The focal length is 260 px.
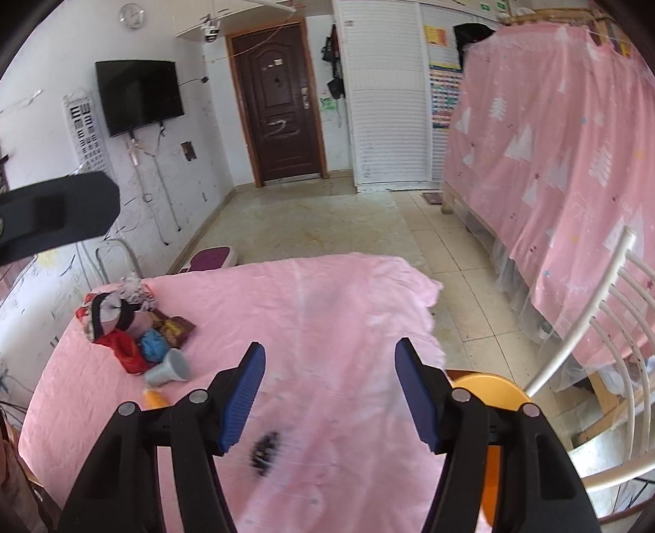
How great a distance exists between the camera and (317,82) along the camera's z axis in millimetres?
2258

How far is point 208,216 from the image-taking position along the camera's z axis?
7.544 ft

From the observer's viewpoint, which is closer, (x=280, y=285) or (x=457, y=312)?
(x=280, y=285)

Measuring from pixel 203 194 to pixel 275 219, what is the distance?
0.785 m

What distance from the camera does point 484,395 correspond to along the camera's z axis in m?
0.288

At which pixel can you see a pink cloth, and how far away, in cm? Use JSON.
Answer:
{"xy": [327, 315], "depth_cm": 24.7}

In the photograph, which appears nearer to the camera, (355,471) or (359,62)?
(355,471)

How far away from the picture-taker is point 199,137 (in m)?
2.084

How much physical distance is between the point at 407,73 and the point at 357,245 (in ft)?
5.452

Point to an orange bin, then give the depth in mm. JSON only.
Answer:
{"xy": [490, 390], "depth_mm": 279}

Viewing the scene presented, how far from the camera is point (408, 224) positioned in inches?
73.68

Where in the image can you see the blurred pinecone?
(266,453)

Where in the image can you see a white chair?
[612, 332]

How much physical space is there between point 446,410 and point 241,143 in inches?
124.54

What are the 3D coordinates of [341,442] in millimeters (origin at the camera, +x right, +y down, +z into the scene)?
(10, 124, 151)

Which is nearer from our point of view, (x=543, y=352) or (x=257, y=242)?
(x=543, y=352)

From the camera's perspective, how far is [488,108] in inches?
44.20

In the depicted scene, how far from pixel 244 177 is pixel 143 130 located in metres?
1.689

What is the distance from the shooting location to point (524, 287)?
96.6 cm

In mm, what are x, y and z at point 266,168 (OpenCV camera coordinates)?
(-730, -1184, 2877)

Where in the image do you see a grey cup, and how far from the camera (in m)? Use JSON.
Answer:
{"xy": [169, 369], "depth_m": 0.192}

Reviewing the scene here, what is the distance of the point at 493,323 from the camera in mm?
1059
